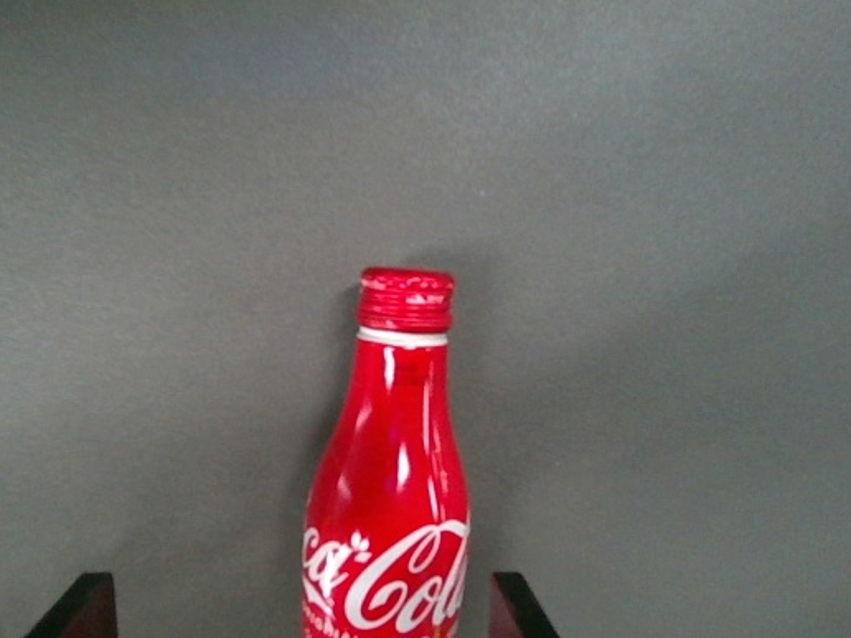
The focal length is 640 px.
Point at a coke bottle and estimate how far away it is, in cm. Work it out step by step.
Pixel: (385, 548)
Edge pixels: (307, 512), (468, 520)
Size in pixels = √((468 - 307)² + (520 - 512)²) = 161 px
Physical size ≈ 4.6 cm
Depth = focal length × physical size / size in pixels = 640 × 4.6 / 161 = 18.3 cm
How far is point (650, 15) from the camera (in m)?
0.20
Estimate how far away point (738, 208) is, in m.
0.21
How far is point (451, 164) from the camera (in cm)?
20.4
